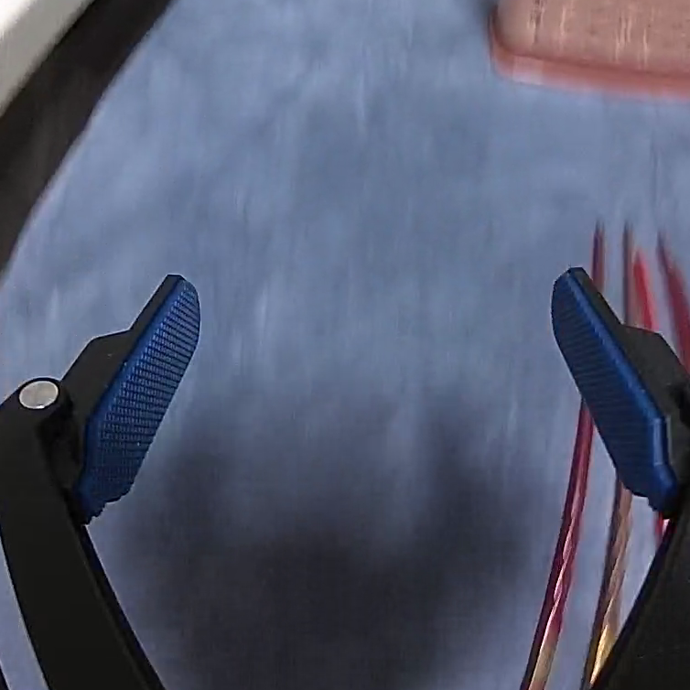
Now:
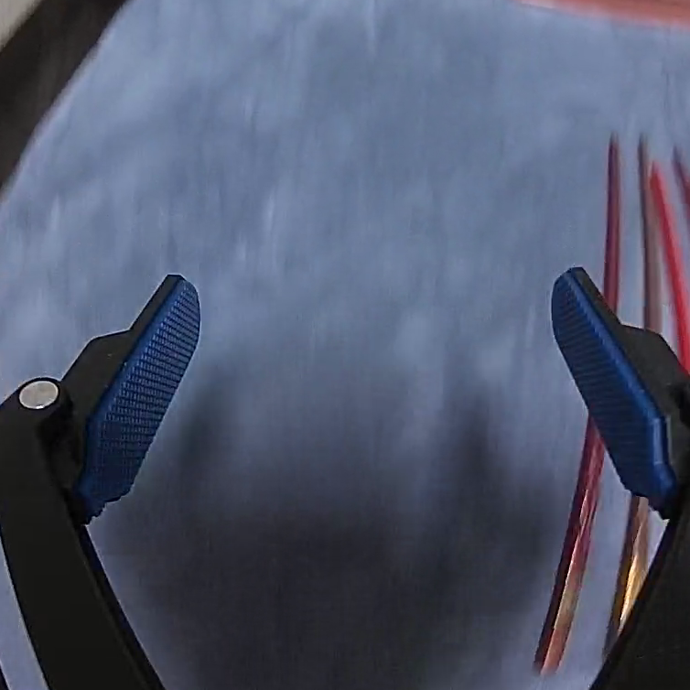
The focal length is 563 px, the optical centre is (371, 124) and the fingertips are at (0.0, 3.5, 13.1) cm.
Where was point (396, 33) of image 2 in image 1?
[386, 114]
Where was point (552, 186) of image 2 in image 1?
[538, 279]
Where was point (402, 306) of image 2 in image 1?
[389, 405]
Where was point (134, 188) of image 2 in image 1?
[129, 281]
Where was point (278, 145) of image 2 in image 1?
[270, 240]
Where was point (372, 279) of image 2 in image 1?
[362, 377]
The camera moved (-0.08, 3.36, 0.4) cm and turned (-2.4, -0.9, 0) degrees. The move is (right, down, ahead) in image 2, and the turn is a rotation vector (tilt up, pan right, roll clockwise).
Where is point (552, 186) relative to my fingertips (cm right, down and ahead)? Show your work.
In image 1: (538, 279)
Lens distortion: too large to triangulate
Depth by eye ≈ 24.7 cm
Right of the camera ≈ 8.3 cm
Down from the camera ≈ 2.8 cm
From the fingertips = (right, down, depth) - fingertips = (8.3, 2.8, 24.7) - (0.0, 3.5, 13.1) = (8.3, -0.7, 11.6) cm
Would the fingertips close on that exact spot? no
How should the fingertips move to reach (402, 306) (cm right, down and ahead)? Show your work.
In image 1: (389, 405)
Lens distortion: too large to triangulate
Depth by eye ≈ 20.7 cm
Right of the camera ≈ 1.2 cm
Down from the camera ≈ 6.9 cm
From the fingertips = (right, down, depth) - fingertips = (1.2, 6.9, 20.7) - (0.0, 3.5, 13.1) = (1.2, 3.4, 7.6) cm
Would the fingertips close on that exact spot? no
